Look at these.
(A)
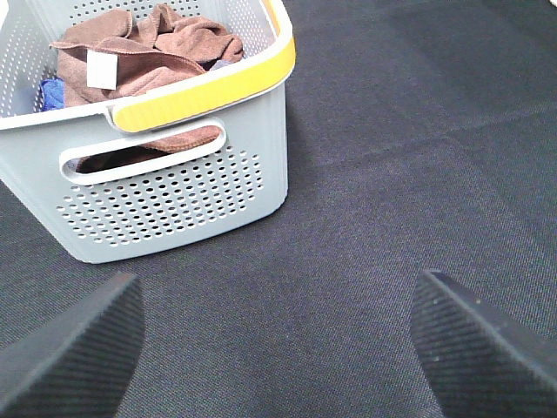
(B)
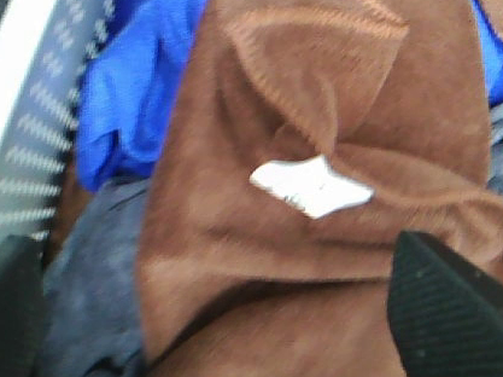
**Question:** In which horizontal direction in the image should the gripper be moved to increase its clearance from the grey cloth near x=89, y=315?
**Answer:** Right.

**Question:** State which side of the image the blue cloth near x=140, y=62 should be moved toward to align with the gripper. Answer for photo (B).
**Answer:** Right.

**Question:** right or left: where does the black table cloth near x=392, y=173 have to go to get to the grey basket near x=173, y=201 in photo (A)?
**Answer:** Left.

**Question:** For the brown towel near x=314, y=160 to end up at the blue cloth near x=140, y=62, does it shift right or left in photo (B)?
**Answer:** Left.

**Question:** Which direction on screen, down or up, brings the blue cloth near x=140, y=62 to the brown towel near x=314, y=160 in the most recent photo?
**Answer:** Down.

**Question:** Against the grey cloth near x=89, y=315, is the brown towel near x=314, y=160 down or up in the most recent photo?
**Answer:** Up.

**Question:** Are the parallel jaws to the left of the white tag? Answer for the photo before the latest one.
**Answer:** No.

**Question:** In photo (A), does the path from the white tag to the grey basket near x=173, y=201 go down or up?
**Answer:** Down.

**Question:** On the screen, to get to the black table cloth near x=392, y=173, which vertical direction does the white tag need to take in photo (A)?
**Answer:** Down.

